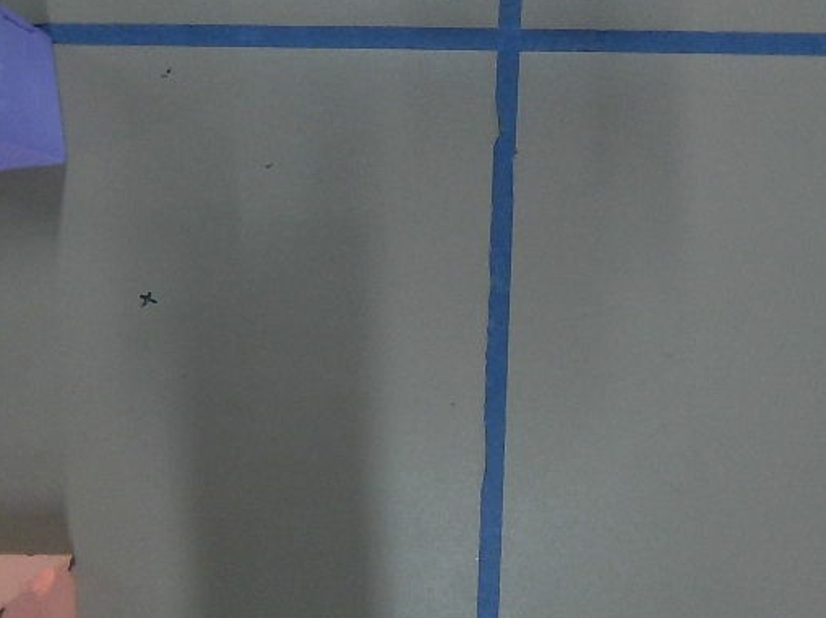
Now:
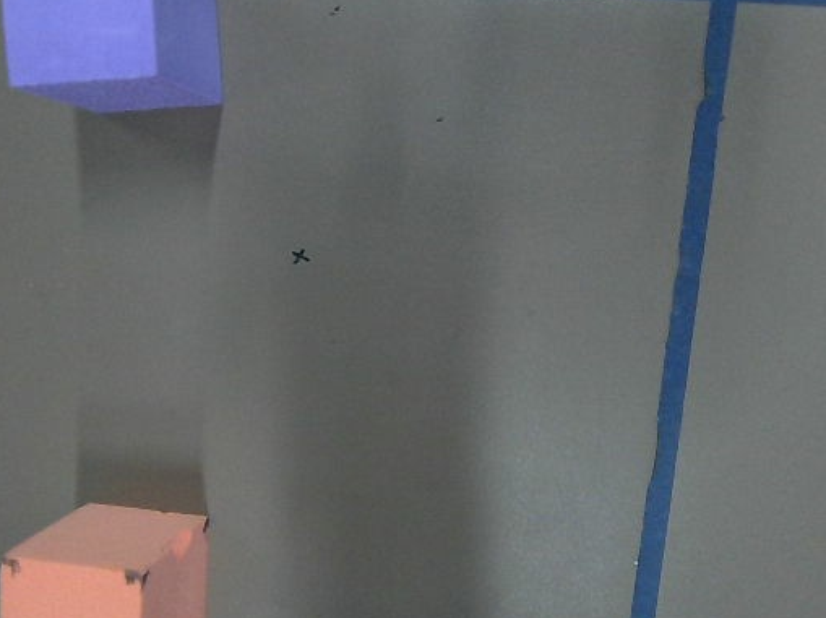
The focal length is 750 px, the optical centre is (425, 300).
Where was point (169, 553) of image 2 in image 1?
[28, 591]
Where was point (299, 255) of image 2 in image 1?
[146, 298]
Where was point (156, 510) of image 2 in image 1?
[22, 553]
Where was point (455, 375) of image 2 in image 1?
[299, 399]
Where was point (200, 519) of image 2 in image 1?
[63, 559]
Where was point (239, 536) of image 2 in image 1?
[105, 571]
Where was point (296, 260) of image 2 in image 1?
[144, 303]
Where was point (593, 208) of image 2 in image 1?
[411, 237]
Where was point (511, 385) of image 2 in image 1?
[352, 403]
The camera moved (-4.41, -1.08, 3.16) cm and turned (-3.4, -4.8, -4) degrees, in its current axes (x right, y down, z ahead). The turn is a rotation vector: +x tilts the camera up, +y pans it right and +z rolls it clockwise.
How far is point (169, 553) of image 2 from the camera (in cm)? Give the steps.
Match in image 1: (28, 591)
Lens distortion: small
With the camera's turn undone = (28, 591) rotated by (3.4, 4.8, 4) degrees = (95, 506)
Parallax in x = 95 - 169 = -74 px
Pixels from centre = 95 - 425 = -330 px
Depth = (focal length * move right - pixels from centre * move ahead) / parallax = (750 * (-4.41) - (-330) * 3.16) / (-74) = (-3307.5 - (-1042.8)) / (-74) = -2264.7 / (-74) = 30.6 cm
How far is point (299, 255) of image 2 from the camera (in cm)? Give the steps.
Match in image 1: (146, 298)
Lens distortion: small
With the camera's turn undone = (146, 298) rotated by (3.4, 4.8, 4) degrees = (217, 237)
Parallax in x = 217 - 299 = -82 px
Pixels from centre = 217 - 425 = -208 px
Depth = (focal length * move right - pixels from centre * move ahead) / parallax = (750 * (-4.41) - (-208) * 3.16) / (-82) = (-3307.5 - (-657.28)) / (-82) = -2650.22 / (-82) = 32.3 cm
